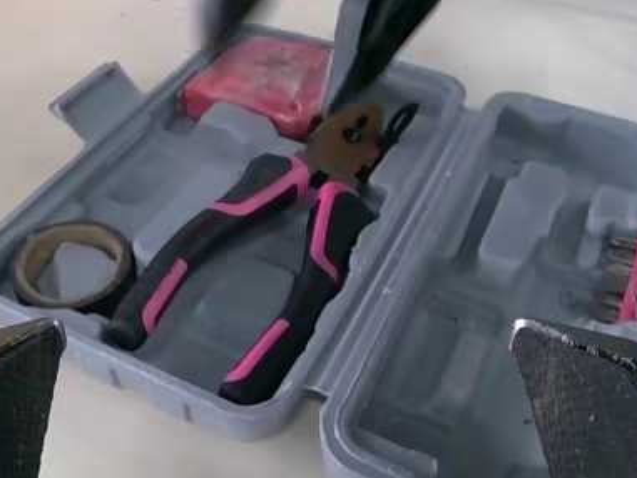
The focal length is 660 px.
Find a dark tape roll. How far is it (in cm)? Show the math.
Location: (35, 253)
Endpoints: (16, 258), (135, 274)
Span in the image = sqrt((135 - 16)^2 + (274 - 258)^2) = 120 px
Actual span: about 4.2 cm
Depth = focal length * actual span / span in the image = 660 * 4.2 / 120 = 23.1 cm
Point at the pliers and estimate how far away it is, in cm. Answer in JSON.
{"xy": [351, 141], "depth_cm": 26.5}
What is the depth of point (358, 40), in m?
0.173
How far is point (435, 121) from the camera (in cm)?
27.9
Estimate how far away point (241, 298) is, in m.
0.222
